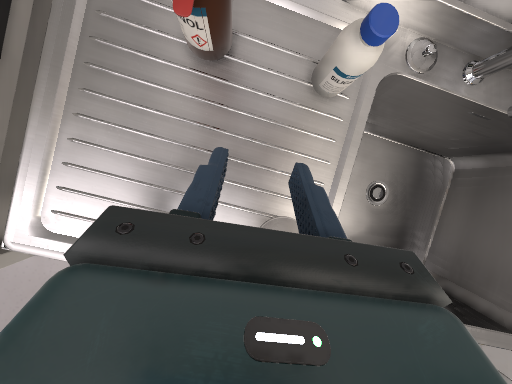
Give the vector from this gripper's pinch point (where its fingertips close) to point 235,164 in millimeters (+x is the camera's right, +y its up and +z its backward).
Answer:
(-43, 34, -228)

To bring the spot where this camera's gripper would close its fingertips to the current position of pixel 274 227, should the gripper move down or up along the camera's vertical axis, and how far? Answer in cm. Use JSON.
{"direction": "down", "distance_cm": 8.7}

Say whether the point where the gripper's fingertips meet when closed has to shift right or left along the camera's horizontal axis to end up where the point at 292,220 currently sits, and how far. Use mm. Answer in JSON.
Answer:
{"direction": "right", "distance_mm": 69}

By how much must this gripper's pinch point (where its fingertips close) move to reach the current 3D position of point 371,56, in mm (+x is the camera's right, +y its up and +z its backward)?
(156, 167, -117)

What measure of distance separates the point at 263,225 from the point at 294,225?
0.060 metres

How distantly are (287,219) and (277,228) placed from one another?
3.1 centimetres

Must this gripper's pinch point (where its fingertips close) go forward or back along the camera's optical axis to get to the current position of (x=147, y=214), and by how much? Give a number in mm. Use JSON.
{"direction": "back", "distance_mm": 89}

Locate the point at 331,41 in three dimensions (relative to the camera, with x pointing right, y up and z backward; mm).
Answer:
(147, 293, -380)

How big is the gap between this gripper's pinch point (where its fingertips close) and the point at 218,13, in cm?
25.2

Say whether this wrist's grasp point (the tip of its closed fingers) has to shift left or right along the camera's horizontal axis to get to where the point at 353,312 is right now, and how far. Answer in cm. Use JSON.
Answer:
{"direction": "right", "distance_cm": 2.2}

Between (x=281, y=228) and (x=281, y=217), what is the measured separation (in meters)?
0.027

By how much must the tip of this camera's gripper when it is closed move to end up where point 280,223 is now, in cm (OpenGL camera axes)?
(4.4, -8.0, -22.4)

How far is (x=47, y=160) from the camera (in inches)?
13.52

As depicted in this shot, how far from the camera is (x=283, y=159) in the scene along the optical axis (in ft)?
1.273

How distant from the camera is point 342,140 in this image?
0.397m

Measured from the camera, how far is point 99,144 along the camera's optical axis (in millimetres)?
353

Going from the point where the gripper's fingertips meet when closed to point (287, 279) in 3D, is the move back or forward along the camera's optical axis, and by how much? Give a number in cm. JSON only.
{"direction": "back", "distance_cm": 9.7}

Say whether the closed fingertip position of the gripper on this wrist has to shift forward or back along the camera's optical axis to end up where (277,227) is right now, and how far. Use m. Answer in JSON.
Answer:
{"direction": "forward", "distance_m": 0.218}

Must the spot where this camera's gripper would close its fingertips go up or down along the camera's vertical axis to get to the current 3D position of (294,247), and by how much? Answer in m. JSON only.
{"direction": "down", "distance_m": 0.038}

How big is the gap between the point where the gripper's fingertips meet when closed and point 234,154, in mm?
237
